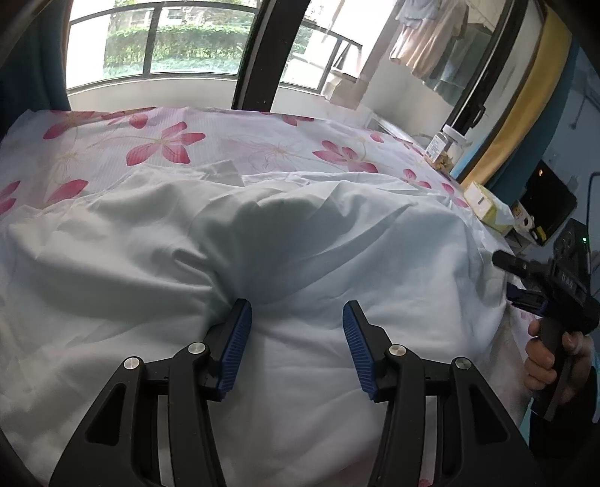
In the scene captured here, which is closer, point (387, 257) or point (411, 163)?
point (387, 257)

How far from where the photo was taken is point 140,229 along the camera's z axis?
0.103m

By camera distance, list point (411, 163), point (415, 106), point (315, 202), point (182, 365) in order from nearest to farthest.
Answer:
point (182, 365)
point (315, 202)
point (411, 163)
point (415, 106)

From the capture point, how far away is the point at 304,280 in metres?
0.130

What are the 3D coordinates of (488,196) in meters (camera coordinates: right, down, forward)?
(0.394, -0.101, 0.347)

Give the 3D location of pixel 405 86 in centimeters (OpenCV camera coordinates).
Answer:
(108.6, -159.4, 173.4)

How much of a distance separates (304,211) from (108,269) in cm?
10.9

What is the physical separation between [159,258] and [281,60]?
444 millimetres

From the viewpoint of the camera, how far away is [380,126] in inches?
74.33

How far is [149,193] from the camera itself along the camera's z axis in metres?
0.113

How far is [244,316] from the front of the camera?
0.331 ft

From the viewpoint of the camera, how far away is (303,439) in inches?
3.57

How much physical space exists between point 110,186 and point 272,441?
22.5 cm

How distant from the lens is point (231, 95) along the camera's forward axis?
4.728 feet

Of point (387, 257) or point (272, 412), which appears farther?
point (387, 257)

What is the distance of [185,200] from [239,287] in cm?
5.4

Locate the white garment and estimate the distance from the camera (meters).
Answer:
(300, 244), 0.129 meters

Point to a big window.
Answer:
(180, 45)

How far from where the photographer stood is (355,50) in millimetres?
1479

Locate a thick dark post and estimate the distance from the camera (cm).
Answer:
[270,53], 32.3 cm
